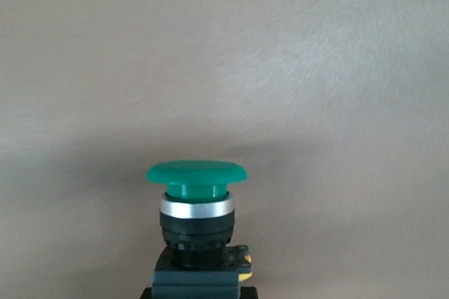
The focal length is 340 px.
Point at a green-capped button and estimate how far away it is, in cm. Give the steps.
Location: (193, 180)
Endpoints: (152, 181), (238, 181)
Size in pixels = 238 − 152 = 86 px
Actual size ≈ 3.3 cm
Distance = focal length × actual size ÷ size in pixels = 340 × 3.3 ÷ 86 = 13.0 cm
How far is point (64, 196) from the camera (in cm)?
17.4
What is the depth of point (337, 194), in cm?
17.2
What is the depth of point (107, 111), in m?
0.166
